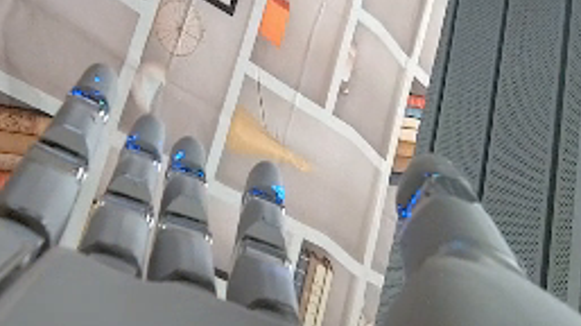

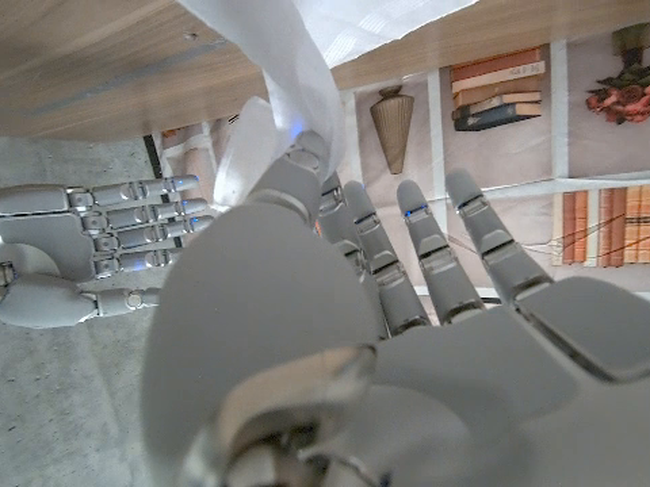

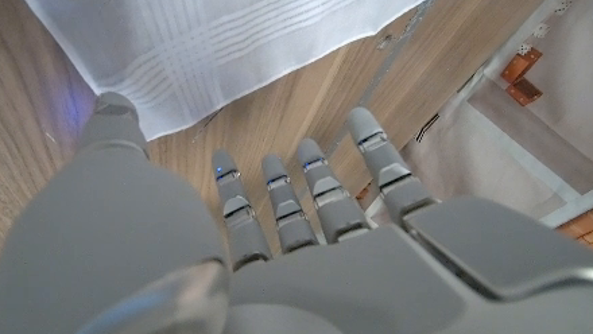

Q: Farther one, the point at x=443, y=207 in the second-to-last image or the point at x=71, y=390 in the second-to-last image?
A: the point at x=71, y=390 in the second-to-last image
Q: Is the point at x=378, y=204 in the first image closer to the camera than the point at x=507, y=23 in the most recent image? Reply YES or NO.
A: NO
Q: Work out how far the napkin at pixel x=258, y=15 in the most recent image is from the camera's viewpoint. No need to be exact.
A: approximately 18 centimetres
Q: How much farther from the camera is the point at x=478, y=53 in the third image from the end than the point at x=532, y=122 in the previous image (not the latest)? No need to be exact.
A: 141 centimetres
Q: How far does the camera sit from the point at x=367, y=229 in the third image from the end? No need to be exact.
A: approximately 80 centimetres
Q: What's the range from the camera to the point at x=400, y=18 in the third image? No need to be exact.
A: approximately 28 centimetres
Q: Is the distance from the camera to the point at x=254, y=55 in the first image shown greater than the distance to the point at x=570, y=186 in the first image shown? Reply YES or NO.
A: NO
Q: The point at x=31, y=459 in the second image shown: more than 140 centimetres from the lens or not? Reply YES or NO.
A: NO
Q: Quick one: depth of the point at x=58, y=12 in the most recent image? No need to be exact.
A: approximately 11 centimetres
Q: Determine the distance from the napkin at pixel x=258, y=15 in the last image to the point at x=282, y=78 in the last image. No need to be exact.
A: approximately 7 centimetres
